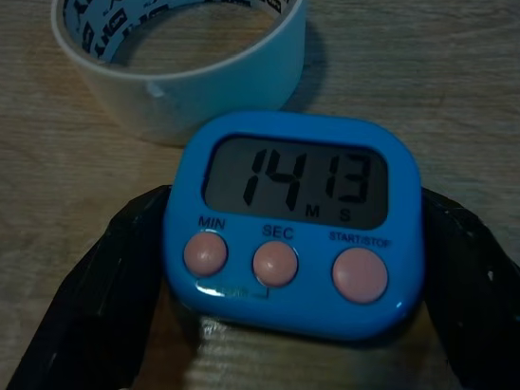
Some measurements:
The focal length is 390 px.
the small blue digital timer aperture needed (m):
0.060
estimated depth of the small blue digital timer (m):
0.088
